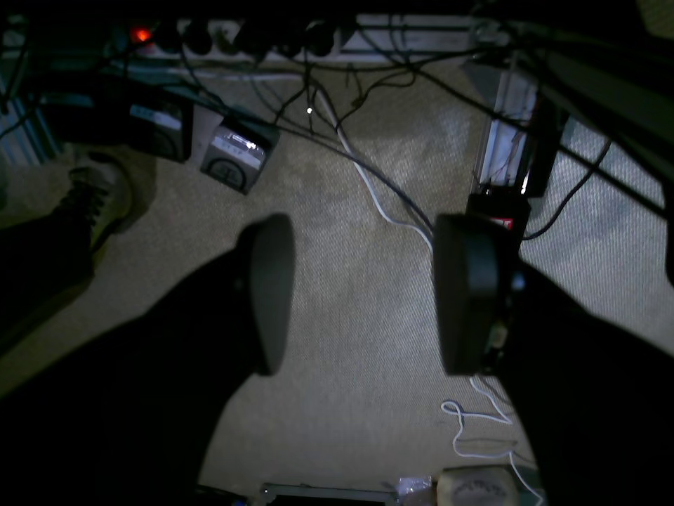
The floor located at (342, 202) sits 0.658 meters from the camera.
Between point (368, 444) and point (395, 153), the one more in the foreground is point (395, 153).
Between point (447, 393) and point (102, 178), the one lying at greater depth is point (447, 393).
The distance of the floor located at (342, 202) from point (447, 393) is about 0.521 meters.
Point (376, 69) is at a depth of 0.535 meters.
